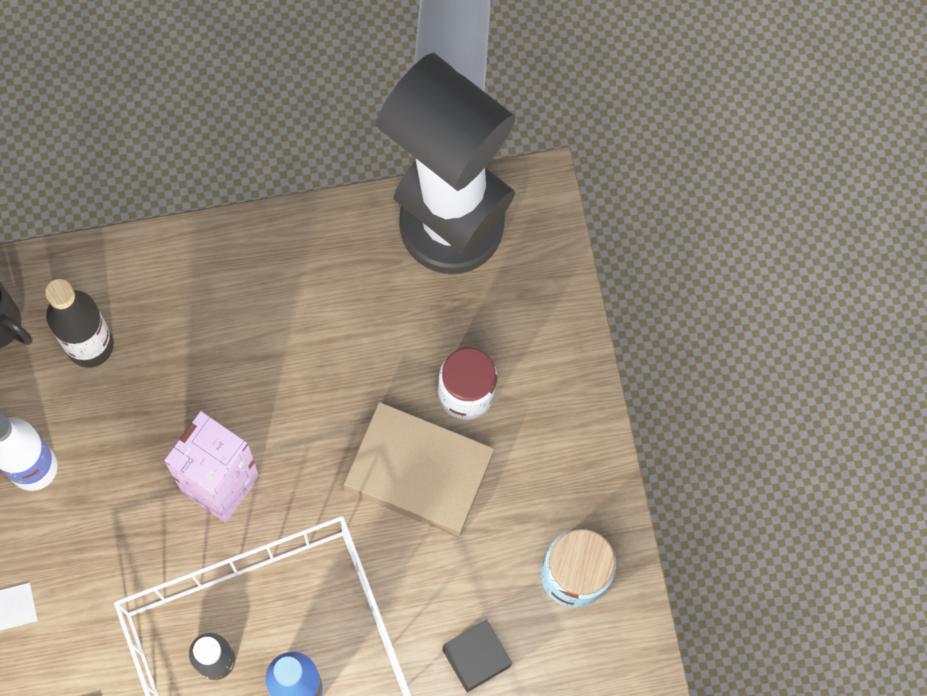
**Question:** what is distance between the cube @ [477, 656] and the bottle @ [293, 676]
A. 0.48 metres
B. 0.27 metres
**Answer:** B

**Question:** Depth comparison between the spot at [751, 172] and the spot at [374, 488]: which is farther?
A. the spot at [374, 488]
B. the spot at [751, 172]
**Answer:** B

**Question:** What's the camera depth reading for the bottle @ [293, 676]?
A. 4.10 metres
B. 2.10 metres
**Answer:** B

